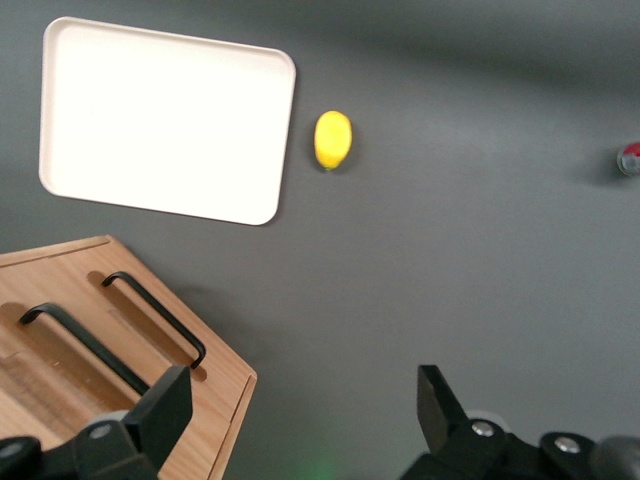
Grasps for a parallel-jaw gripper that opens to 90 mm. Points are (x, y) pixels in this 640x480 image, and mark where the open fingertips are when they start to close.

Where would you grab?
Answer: [[309, 141], [356, 141]]

